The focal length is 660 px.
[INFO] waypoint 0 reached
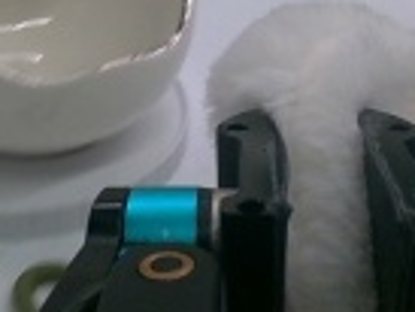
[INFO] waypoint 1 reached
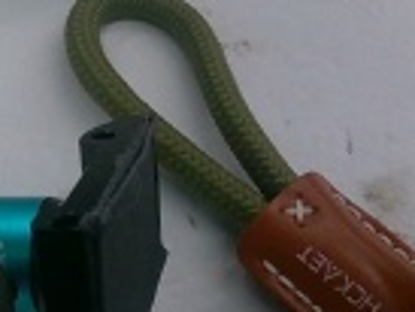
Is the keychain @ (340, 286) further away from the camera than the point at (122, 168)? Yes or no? yes
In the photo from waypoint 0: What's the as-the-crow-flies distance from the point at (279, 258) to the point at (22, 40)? They're about 25.6 cm apart.
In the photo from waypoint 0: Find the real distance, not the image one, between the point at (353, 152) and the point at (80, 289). Around 4.9 cm.
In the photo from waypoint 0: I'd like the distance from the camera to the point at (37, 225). 26.7 cm.
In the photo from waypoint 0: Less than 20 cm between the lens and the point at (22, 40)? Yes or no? no
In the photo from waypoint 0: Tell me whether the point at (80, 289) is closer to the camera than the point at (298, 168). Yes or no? yes
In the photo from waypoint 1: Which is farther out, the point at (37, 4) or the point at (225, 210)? It's the point at (37, 4).
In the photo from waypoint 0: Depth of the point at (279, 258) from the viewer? About 8.5 cm.
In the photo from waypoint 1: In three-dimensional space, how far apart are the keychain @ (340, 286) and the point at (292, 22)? roughly 7.4 cm
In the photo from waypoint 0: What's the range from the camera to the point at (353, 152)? Its depth is about 10.5 cm.
